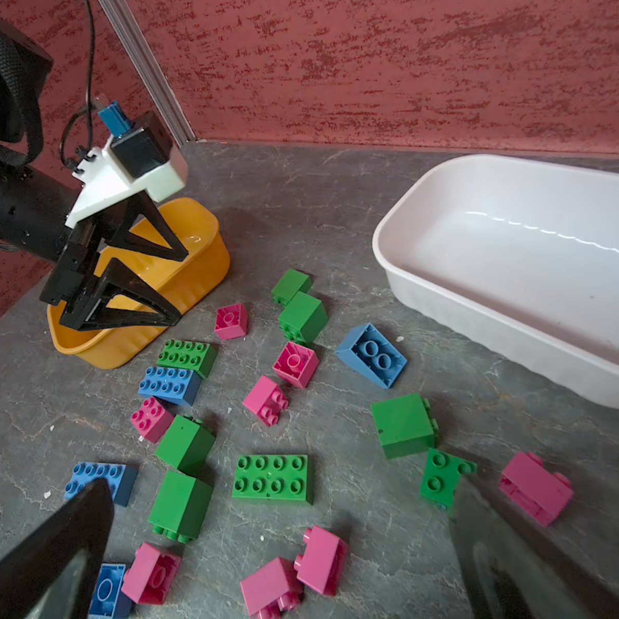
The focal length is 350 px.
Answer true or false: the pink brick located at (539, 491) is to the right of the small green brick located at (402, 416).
True
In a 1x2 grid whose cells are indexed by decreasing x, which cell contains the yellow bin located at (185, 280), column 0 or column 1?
Column 1
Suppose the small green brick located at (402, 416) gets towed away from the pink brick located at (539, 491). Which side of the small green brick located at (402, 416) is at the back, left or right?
Right
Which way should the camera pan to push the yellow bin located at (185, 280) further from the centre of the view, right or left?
Right
